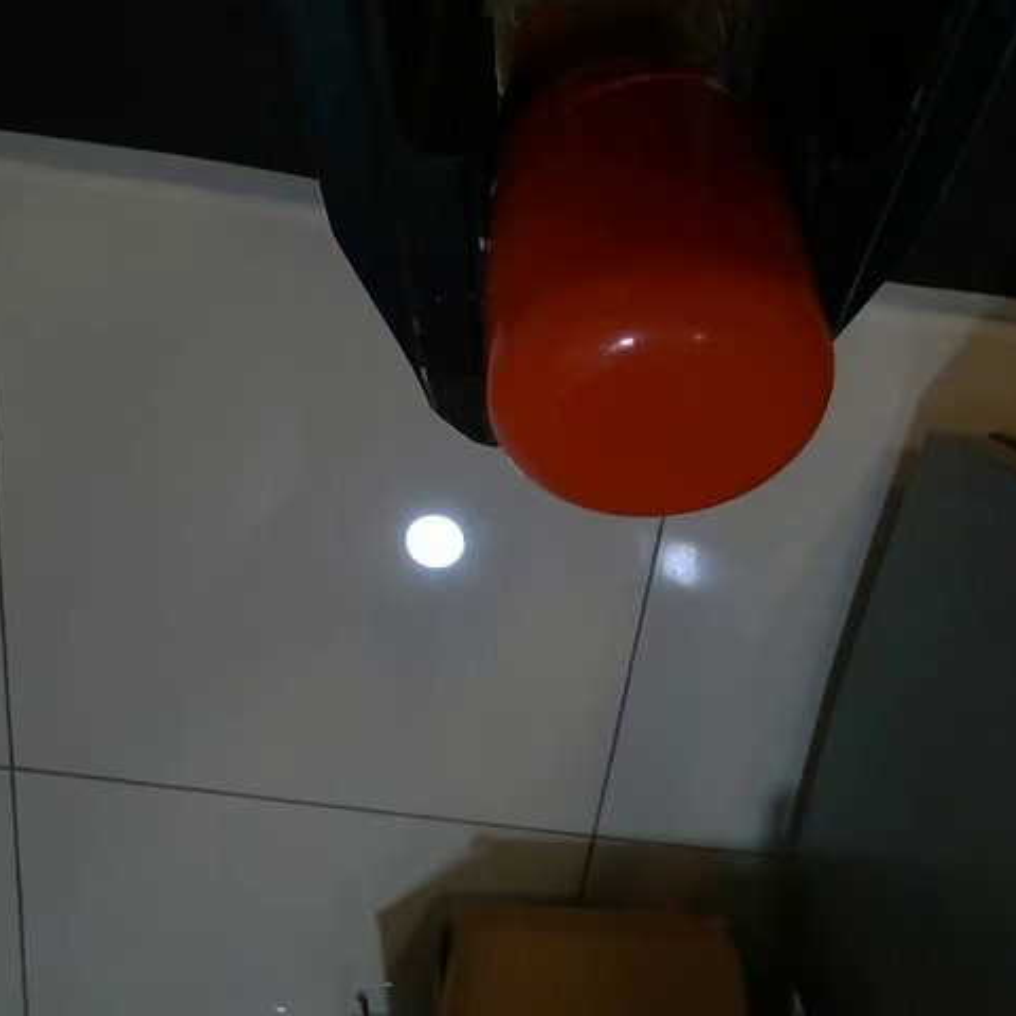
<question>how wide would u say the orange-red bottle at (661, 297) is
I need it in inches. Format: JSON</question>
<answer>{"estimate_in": 1.0}</answer>
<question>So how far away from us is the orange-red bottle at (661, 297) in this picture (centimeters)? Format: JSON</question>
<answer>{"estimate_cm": 6.1}</answer>
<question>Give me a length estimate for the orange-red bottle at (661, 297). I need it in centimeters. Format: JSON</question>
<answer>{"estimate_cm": 3.8}</answer>
